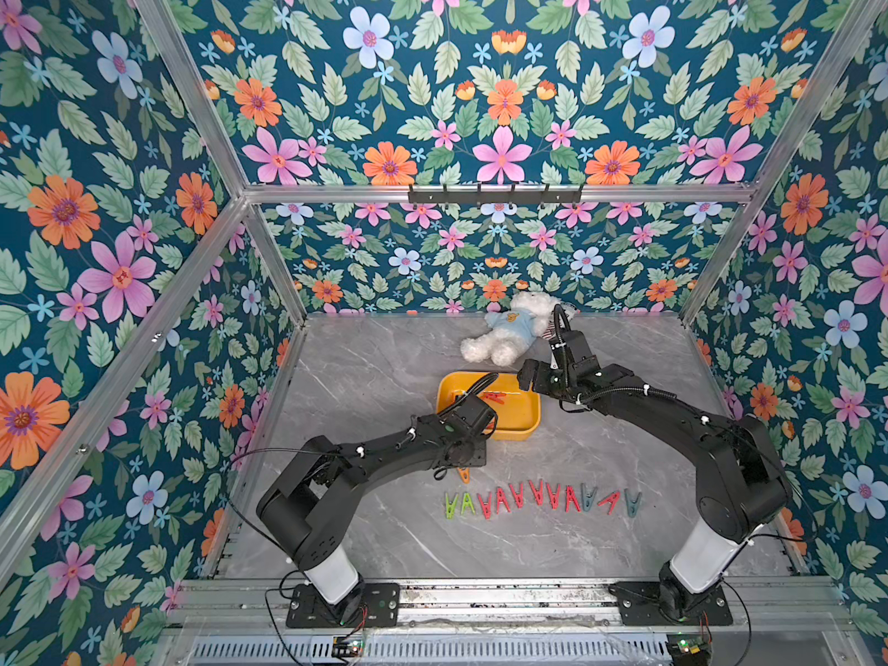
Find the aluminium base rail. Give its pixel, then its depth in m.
(193, 608), 0.766 m
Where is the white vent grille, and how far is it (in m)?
(601, 646), 0.717 m
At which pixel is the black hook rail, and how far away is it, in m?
(446, 197), 0.936 m
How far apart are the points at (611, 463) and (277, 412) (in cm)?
83.1
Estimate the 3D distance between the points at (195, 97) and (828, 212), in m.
1.23
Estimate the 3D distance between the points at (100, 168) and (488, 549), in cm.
92.4
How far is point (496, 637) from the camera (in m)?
0.72
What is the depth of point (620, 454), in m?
0.95
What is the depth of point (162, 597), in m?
0.74
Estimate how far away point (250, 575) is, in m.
0.79
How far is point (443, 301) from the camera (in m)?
1.22
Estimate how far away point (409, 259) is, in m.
1.11
